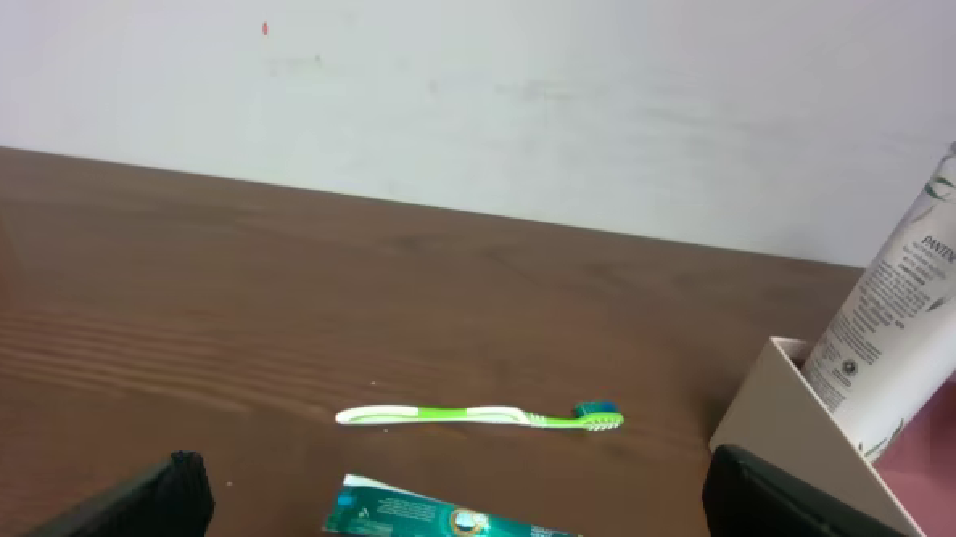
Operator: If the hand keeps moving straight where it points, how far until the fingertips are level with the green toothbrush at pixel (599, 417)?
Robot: About 20.6 cm.
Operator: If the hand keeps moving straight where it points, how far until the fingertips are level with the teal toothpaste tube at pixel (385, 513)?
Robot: About 11.4 cm.
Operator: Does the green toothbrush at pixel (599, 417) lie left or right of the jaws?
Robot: Right.
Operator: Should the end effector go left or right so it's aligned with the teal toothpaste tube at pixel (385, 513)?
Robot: Left.
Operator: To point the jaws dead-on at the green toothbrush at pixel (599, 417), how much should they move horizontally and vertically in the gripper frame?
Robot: Right by 10.3 cm, down by 15.7 cm.
